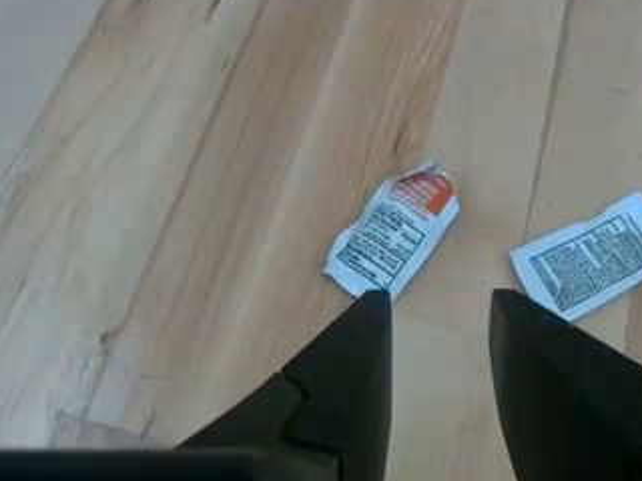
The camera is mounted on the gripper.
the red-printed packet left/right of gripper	Left.
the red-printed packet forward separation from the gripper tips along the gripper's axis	0.107 m.
